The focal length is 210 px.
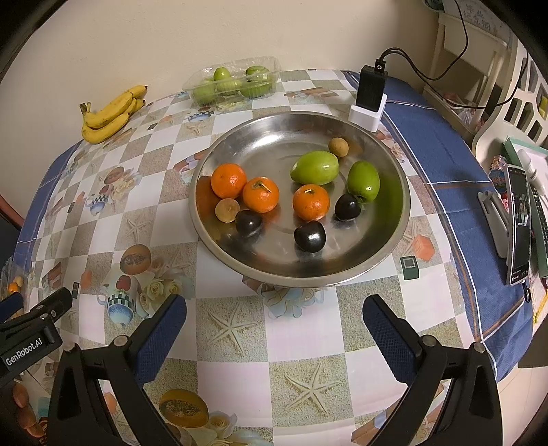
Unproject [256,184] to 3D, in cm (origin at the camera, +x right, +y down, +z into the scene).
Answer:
(-1.7, -5.0, 20.2)

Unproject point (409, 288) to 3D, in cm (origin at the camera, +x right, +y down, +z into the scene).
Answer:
(13.7, 5.2, 17.3)

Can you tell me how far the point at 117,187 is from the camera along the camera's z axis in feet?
0.91

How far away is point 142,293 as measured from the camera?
194mm

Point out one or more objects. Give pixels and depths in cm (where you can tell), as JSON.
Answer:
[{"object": "white stand", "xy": [366, 118], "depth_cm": 26.3}, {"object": "steel bowl", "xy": [260, 137], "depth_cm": 26.6}, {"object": "holder", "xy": [495, 226]}]

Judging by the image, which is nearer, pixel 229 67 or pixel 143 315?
pixel 143 315

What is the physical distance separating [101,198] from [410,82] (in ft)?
2.68

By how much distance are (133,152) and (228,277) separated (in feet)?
1.06

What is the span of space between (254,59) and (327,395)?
0.58 meters

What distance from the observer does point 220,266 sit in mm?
203

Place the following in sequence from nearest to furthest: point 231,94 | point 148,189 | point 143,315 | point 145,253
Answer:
1. point 143,315
2. point 145,253
3. point 148,189
4. point 231,94

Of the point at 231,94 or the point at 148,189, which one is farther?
the point at 231,94

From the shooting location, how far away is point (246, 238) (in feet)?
0.69

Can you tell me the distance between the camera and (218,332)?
17.4 cm

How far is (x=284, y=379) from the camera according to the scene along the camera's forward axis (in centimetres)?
15.0

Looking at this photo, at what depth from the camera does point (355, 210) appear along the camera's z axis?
19.5 cm

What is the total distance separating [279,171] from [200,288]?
0.534 feet

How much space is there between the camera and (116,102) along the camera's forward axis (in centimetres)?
34.0
